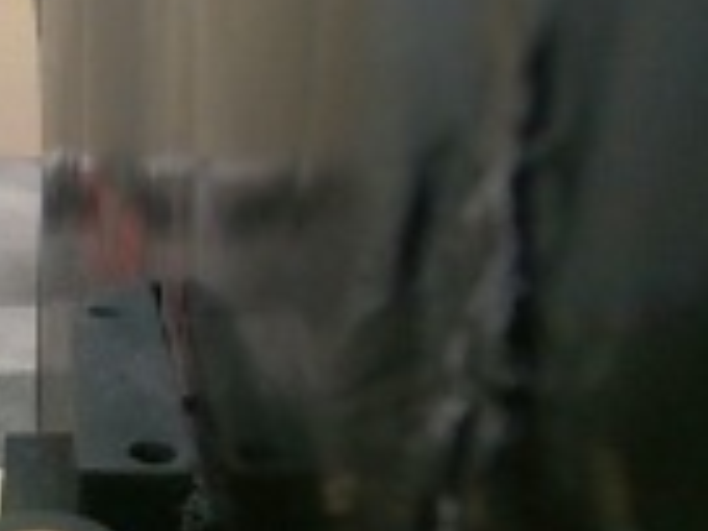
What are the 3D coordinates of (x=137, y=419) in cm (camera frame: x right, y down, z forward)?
(-1.7, 1.2, 8.9)

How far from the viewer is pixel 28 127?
1563 mm

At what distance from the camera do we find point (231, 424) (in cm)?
8.9

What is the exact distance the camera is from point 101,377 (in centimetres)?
9.5

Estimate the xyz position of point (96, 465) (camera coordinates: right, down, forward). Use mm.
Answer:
(-19, 15, 82)

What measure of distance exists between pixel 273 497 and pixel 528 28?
40 mm

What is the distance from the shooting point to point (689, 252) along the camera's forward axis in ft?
0.159

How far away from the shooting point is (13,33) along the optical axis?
148.2 cm

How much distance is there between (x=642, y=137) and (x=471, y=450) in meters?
0.019

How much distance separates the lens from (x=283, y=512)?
0.080 m

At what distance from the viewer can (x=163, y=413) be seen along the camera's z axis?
0.297 feet

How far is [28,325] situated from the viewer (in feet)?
5.754

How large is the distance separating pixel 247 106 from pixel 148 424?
2.6 centimetres

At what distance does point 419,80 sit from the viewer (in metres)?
0.064

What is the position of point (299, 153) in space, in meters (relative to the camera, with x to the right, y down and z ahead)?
(-0.004, -0.008, 0.078)
